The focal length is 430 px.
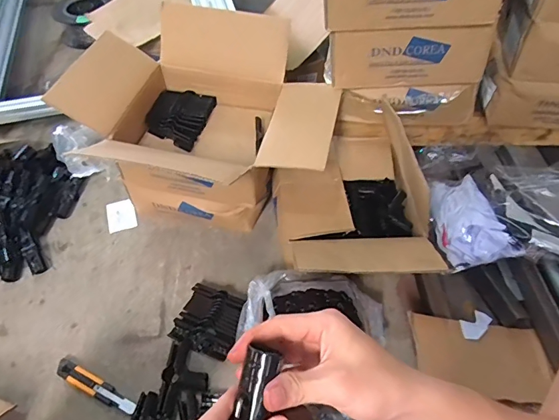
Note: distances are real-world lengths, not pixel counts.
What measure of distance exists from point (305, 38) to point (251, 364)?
4.123ft

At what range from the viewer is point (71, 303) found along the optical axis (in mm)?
915

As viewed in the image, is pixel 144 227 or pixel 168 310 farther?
pixel 144 227

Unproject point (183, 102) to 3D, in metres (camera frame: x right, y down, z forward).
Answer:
(-0.226, -0.253, 1.004)

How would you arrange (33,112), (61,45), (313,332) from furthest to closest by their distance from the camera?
(61,45) → (33,112) → (313,332)

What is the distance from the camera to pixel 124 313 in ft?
2.94

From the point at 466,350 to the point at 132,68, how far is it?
0.91m

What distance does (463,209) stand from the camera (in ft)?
2.87

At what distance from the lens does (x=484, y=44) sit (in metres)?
0.82

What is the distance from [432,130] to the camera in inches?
40.78

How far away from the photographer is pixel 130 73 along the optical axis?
946 millimetres

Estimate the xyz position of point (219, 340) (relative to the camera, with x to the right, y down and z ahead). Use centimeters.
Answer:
(-11.8, 25.8, 84.1)

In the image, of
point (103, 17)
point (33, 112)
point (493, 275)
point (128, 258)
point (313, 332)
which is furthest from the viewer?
point (103, 17)

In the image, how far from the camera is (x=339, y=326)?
33.9 centimetres

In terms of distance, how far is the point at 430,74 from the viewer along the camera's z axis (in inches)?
34.55

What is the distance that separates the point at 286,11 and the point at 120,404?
1235 mm

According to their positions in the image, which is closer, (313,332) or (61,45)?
(313,332)

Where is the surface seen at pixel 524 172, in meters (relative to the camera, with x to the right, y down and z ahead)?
(0.552, -0.084, 0.960)

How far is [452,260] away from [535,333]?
206 millimetres

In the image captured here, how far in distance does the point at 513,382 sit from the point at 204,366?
57.8cm

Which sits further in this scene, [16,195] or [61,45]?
[61,45]

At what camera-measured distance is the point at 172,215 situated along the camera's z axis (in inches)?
41.40

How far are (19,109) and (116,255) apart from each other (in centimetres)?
55.9
